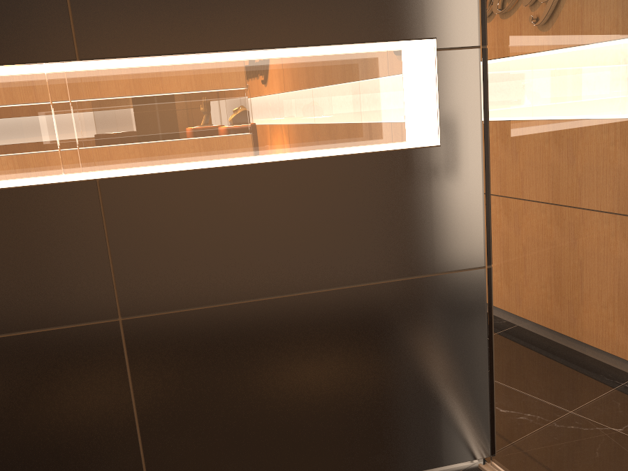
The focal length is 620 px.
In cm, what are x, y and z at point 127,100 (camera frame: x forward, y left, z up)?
(217, 65, 47)

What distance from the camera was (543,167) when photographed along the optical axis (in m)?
2.15

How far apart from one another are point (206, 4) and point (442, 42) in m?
0.88

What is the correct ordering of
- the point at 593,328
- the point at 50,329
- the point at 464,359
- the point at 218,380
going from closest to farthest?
the point at 593,328 < the point at 50,329 < the point at 218,380 < the point at 464,359

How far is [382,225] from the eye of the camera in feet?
7.98

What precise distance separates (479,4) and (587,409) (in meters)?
1.53

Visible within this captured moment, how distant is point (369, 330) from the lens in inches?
98.7

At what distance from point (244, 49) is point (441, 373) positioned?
1.52m

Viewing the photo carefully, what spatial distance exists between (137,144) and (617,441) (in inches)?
75.5

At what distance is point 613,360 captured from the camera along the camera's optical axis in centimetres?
198

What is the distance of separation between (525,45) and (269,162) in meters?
0.99

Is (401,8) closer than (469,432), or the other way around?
(401,8)

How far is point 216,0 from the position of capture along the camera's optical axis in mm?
2168

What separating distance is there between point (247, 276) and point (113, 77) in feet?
2.79

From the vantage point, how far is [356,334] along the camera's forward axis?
2497 mm

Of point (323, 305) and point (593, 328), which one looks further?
point (323, 305)

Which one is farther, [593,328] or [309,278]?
[309,278]

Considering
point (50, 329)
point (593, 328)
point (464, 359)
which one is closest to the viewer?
point (593, 328)

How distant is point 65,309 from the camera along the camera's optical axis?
226 centimetres

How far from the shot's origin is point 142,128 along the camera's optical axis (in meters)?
2.20

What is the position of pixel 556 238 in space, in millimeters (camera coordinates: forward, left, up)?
(2142, -847, -11)

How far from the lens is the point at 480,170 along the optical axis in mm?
2472

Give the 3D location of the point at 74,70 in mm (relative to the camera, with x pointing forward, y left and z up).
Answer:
(2126, 809, 555)
